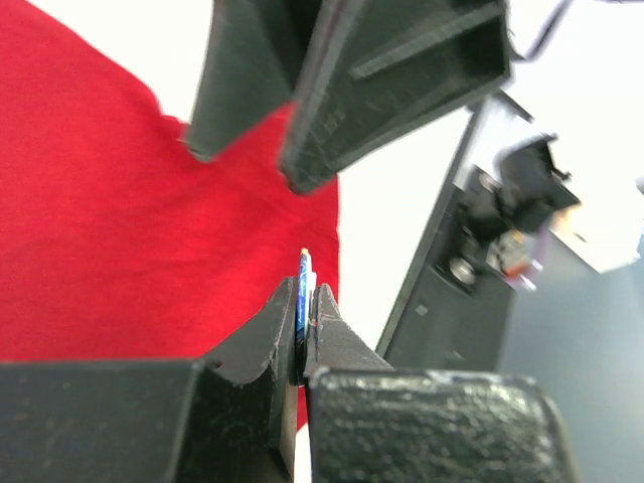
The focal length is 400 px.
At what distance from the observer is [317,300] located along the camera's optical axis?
11.9cm

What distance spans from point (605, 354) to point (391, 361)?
35.7 cm

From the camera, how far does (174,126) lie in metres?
0.39

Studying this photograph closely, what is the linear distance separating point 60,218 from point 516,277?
0.53 metres

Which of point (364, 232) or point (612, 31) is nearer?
point (364, 232)

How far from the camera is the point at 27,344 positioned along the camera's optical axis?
0.29 metres

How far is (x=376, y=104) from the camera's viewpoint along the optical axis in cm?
12.0

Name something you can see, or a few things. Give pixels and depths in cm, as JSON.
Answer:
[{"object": "brooch", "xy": [304, 290], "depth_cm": 11.9}]

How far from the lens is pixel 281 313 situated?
106mm

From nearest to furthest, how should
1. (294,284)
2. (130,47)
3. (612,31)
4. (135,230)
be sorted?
1. (294,284)
2. (135,230)
3. (130,47)
4. (612,31)

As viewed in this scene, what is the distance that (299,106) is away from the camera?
0.11 metres

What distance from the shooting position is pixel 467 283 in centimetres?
48.3

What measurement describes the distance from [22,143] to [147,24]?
0.662 ft

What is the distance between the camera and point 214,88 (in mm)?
177

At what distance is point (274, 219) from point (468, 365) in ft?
0.89

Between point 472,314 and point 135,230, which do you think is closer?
point 135,230

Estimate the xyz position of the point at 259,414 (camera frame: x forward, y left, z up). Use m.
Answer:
(0.049, 0.008, -0.021)

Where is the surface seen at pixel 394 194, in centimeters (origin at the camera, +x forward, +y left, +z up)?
(49.7, -9.4, 6.4)
